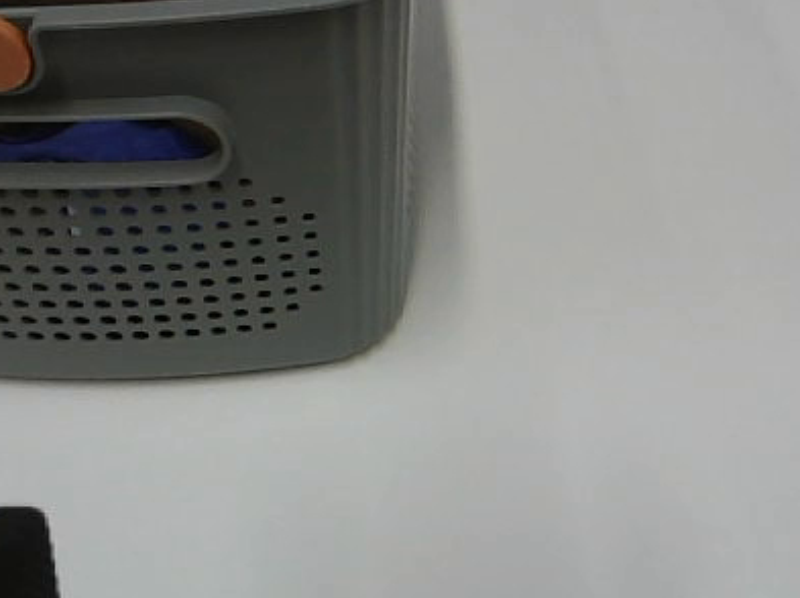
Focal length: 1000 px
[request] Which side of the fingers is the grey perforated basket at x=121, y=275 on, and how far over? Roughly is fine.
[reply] 0.12 metres left
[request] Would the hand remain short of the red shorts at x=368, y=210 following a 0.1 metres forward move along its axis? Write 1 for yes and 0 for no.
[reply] I can't tell, because I don't see any red shorts.
